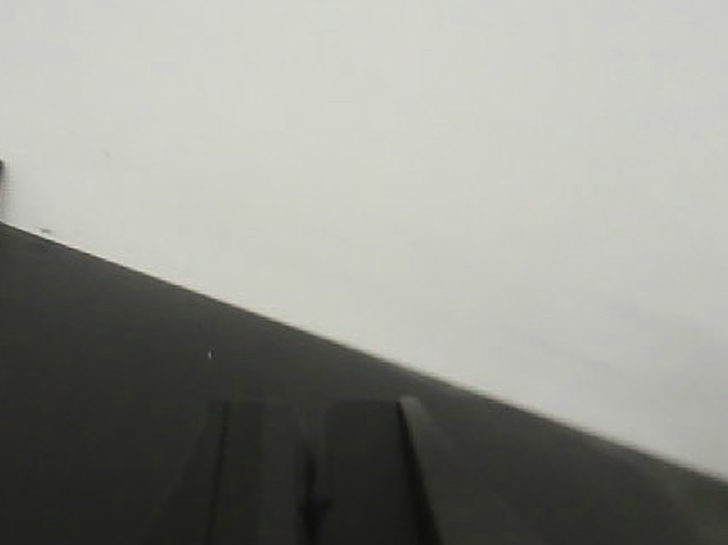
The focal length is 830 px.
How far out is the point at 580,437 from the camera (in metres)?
0.882

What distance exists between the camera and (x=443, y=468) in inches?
4.06

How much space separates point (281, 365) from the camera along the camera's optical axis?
0.805 metres

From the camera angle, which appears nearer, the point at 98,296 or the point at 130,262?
the point at 98,296

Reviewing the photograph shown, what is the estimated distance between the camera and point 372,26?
784 millimetres

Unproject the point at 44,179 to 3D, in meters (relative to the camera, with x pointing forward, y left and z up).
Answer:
(0.860, 0.336, 0.098)

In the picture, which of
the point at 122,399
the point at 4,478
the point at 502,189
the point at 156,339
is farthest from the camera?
the point at 502,189

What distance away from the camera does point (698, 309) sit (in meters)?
0.867

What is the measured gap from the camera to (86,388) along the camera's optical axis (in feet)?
2.163

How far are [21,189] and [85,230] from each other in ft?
0.259

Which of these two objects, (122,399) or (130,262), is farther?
(130,262)

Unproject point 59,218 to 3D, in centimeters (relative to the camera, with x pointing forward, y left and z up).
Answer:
(87.4, 32.4, 5.8)

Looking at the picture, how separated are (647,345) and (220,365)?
43.8 cm

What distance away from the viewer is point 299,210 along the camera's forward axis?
854 mm

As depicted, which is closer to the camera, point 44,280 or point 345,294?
point 44,280

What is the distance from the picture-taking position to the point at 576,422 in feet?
3.002

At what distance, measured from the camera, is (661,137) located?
31.64 inches

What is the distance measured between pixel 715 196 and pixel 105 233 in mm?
612

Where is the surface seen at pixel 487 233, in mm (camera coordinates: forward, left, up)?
(852, -124, 40)

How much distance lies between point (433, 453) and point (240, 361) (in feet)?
2.269

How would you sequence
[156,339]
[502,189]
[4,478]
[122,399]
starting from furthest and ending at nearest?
[502,189], [156,339], [122,399], [4,478]

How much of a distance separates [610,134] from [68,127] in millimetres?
537

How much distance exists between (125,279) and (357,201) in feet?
0.846
